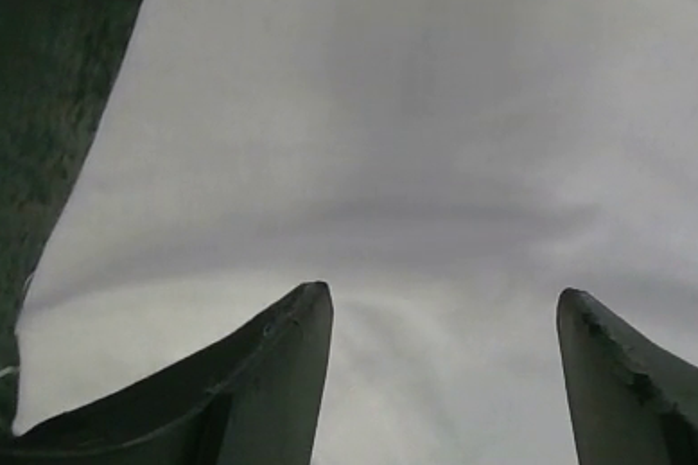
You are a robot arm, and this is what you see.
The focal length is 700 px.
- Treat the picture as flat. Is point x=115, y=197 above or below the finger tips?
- Point x=115, y=197 appears above the finger tips in the picture.
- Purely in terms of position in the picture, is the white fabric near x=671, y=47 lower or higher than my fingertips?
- The white fabric near x=671, y=47 is higher in the picture.
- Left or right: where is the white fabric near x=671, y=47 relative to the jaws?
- Right, no doubt.
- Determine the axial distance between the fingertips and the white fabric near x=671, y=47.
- Estimated 69 mm.
